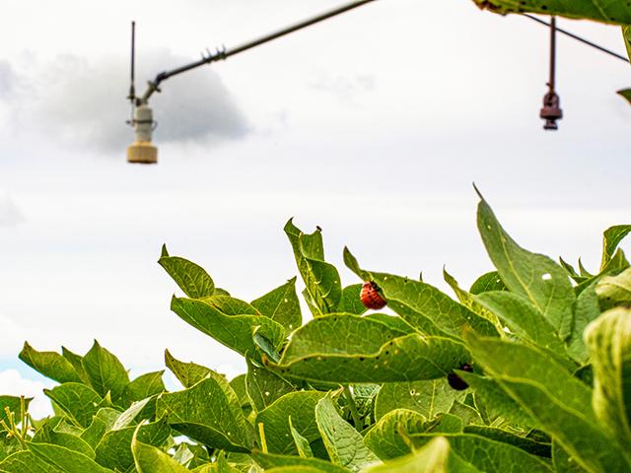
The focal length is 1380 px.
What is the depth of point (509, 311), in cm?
97.2
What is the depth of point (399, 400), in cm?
101.0
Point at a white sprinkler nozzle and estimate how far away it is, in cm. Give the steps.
Location: (143, 138)
Edges: (142, 164), (143, 104)
Apparent span = sqrt((143 - 142)**2 + (164 - 104)**2) = 60 px
Actual span ~ 17.0 cm
Depth = focal length * actual span / apparent span = 1380 * 17.0 / 60 = 391.0 cm
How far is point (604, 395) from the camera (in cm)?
94.2
